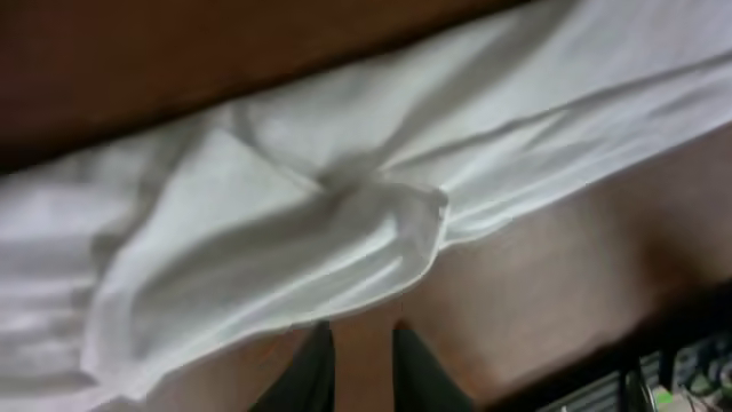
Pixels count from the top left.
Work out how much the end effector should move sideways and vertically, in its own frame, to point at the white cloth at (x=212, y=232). It's 8.8 centimetres left and 3.3 centimetres down.
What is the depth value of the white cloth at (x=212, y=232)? Maybe 20.9 centimetres.
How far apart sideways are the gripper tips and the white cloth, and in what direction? 8.8 centimetres left, more or less.
